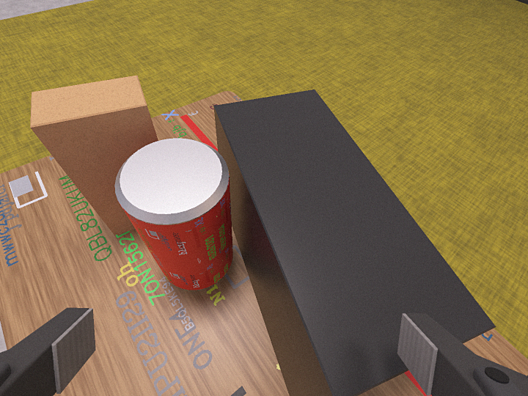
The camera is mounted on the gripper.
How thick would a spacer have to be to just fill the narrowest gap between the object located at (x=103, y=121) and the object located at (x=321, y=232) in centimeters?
4.5 centimetres.
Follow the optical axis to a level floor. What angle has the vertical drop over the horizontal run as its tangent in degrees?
54 degrees.
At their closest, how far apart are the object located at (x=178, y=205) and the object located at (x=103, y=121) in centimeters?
1.8 centimetres.
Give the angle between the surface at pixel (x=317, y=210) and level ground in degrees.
0 degrees.
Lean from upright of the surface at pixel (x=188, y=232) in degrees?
0 degrees.
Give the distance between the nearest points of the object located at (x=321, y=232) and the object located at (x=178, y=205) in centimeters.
0.6 centimetres.
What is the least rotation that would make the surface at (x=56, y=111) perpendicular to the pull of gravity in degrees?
0 degrees.
